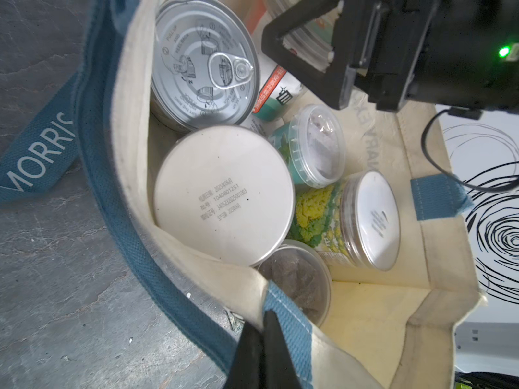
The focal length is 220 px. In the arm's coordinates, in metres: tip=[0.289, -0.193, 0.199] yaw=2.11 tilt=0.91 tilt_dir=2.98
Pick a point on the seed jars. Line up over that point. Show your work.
Seed jars: pixel (223, 194)
Where the gripper would land: (149, 271)
Error right in the image ≈ -0.001 m
Error up in the image ≈ 0.057 m
Image right, in the arm's axes = (cos(yaw), sin(yaw)) = (cos(2.11), sin(2.11)) = (-0.513, 0.858)
Image up, in the arm's axes = (-sin(yaw), cos(yaw)) = (-0.858, -0.513)
Move = error right × image right + error up × image up = -0.001 × (-0.513, 0.858) + 0.057 × (-0.858, -0.513) = (-0.048, -0.030) m
Goal = tip + move = (0.289, -0.193) + (-0.048, -0.030) = (0.241, -0.223) m
Length of the move = √((-0.048)² + (-0.030)²) = 0.057 m
Lined up before moving (within 0.02 m)? 0.057 ≥ 0.02, so no
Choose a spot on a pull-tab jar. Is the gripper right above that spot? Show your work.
Pull-tab jar: pixel (202, 67)
Where the gripper would land: (149, 271)
Error right in the image ≈ -0.013 m (measured parallel to the ground, though from here the point appears right of the landing spot)
Error up in the image ≈ 0.137 m
Image right, in the arm's axes = (cos(yaw), sin(yaw)) = (cos(2.11), sin(2.11)) = (-0.513, 0.858)
Image up, in the arm's axes = (-sin(yaw), cos(yaw)) = (-0.858, -0.513)
Move = error right × image right + error up × image up = -0.013 × (-0.513, 0.858) + 0.137 × (-0.858, -0.513) = (-0.111, -0.081) m
Goal = tip + move = (0.289, -0.193) + (-0.111, -0.081) = (0.178, -0.274) m
Length of the move = √((-0.111)² + (-0.081)²) = 0.137 m
Lined up (within 0.02 m)? 0.137 ≥ 0.02, so no
